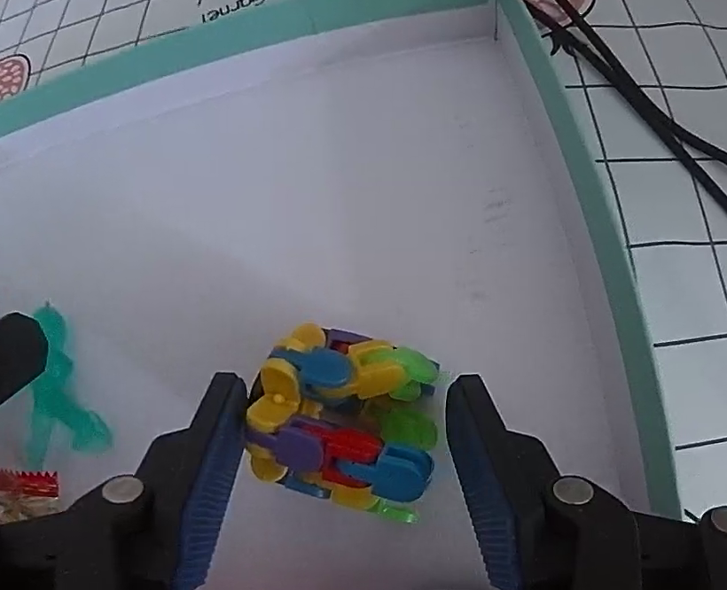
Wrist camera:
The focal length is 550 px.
Question: Estimate how far from the lens the spot at (600, 419) is.
a. 8.1cm
b. 3.2cm
c. 5.1cm
d. 12.8cm
Answer: d

Question: How far is the spot at (676, 176) from where the picture was taken?
a. 14.6cm
b. 30.3cm
Answer: a

Question: Which is farther out, the spot at (250, 296) or the spot at (269, 574)?
a. the spot at (269, 574)
b. the spot at (250, 296)
Answer: b

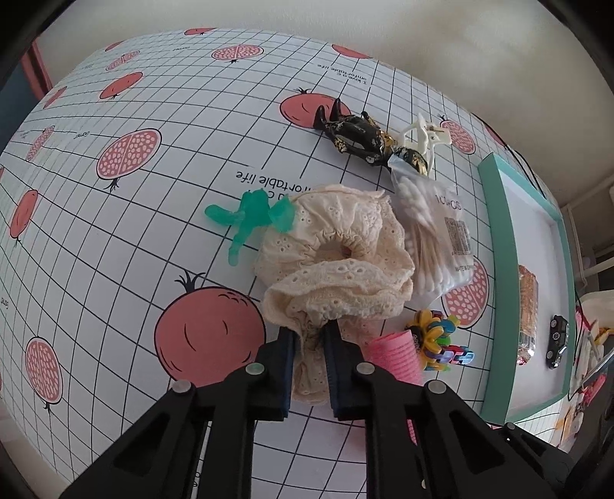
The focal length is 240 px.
Question: Estimate how far from the lens the spot at (141, 178) is.
a. 56.8cm
b. 35.8cm
c. 22.5cm
d. 14.2cm
Answer: d

Question: How far is the spot at (306, 355) from where the picture was taken?
a. 10.8cm
b. 3.1cm
c. 20.3cm
d. 5.8cm
Answer: a

Question: Which is farther out, the spot at (291, 65) or the spot at (227, 172)?
a. the spot at (227, 172)
b. the spot at (291, 65)
Answer: b

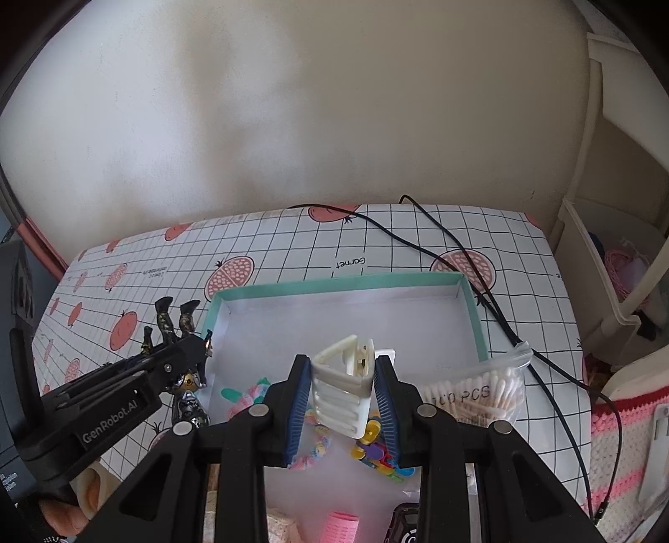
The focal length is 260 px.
Question: Estimate how far from the lens the spot at (227, 268) is.
a. 50.9cm
b. 88.8cm
c. 29.1cm
Answer: c

Question: How far is the spot at (291, 292) from where the picture was taken?
a. 7.3cm
b. 22.5cm
c. 12.8cm
d. 4.2cm
Answer: b

Question: Which is farther out, the spot at (332, 334) or the spot at (431, 123)?
a. the spot at (332, 334)
b. the spot at (431, 123)
Answer: b

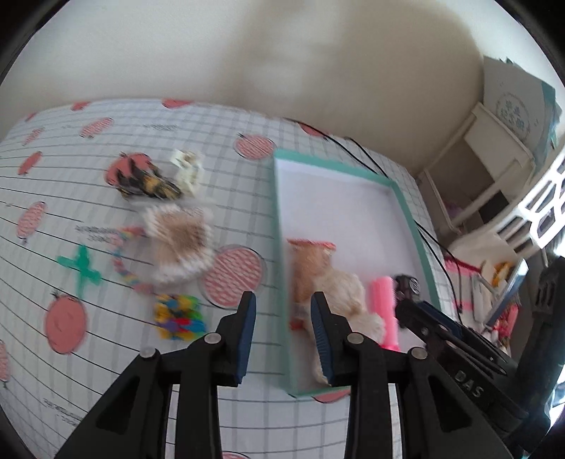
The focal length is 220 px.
Question: Estimate how far from the lens the spot at (256, 373) is.
a. 17.2cm
b. 26.4cm
Answer: a

Question: How far is the spot at (333, 344) from where the picture was taken?
a. 7.5cm
b. 12.0cm
Answer: a

Question: Which is farther out, the spot at (422, 372) or the spot at (345, 313)?
a. the spot at (422, 372)
b. the spot at (345, 313)
Answer: b

